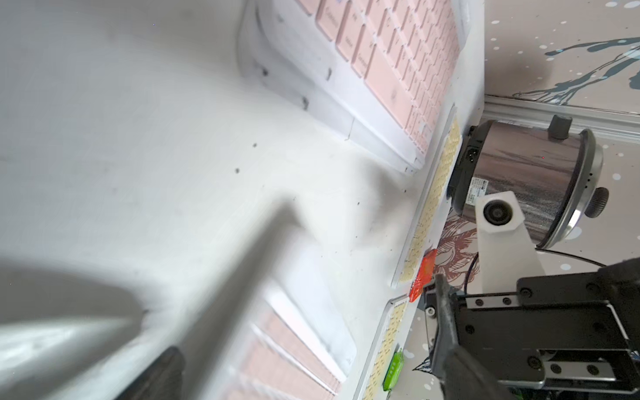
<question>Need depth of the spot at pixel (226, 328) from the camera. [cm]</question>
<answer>12.9 centimeters</answer>
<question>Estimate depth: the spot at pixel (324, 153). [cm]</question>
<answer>15.3 centimeters</answer>
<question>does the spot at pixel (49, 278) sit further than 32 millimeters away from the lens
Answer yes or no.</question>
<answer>yes</answer>
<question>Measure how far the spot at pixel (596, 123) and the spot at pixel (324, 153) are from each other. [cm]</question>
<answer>76.0 centimeters</answer>
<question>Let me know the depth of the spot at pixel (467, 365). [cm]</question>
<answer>8.7 centimeters</answer>
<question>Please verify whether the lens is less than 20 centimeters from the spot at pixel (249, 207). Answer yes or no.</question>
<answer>yes</answer>
